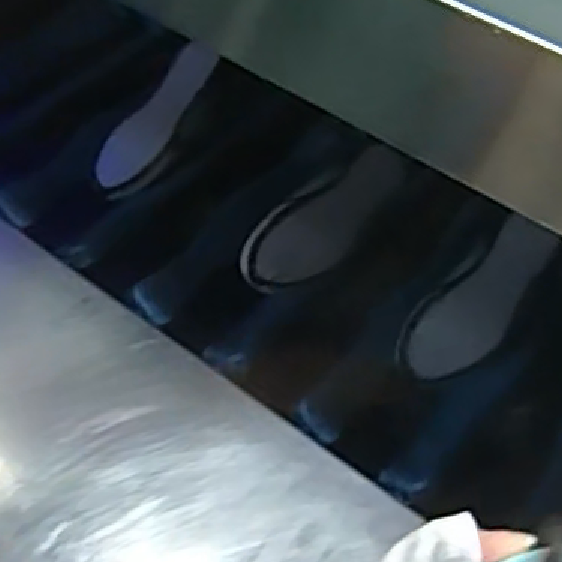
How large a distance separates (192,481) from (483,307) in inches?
11.35

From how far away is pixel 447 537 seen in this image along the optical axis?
312 mm

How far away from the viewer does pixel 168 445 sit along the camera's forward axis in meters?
0.702

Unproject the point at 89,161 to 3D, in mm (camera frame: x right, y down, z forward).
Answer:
(-197, -125, 940)

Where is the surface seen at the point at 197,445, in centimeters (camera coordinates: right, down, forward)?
(-6.1, 12.0, 70.2)

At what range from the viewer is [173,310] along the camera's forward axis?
2.785ft

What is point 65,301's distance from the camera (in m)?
0.784

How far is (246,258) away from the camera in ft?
2.670

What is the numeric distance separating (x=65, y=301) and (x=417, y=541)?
52.6cm

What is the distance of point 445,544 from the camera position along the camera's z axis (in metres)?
0.309

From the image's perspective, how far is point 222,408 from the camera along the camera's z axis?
0.724 metres

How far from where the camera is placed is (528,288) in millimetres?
779

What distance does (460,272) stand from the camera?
80.5 centimetres

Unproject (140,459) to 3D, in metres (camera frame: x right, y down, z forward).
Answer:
(-0.102, 0.128, 0.696)

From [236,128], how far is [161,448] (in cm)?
35.9
